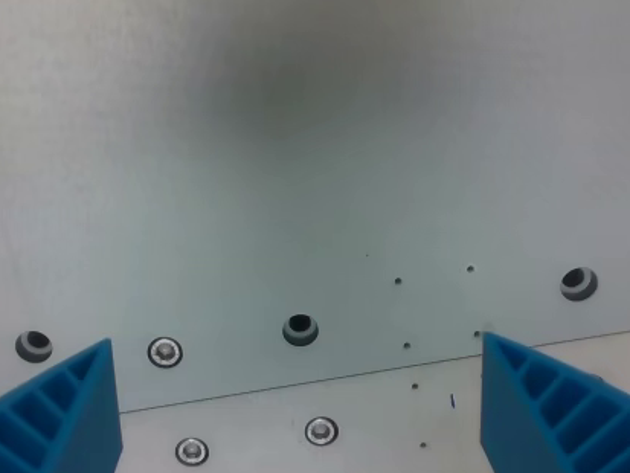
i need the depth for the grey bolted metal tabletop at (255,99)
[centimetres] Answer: Around 43.4 cm.
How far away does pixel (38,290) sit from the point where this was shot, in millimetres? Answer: Around 462 mm.
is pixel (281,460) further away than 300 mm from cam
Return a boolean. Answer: True
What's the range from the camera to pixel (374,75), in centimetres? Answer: Around 43.3 cm.
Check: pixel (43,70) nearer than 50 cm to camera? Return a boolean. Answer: True
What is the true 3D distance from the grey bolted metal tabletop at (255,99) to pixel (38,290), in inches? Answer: Around 5.7 in.
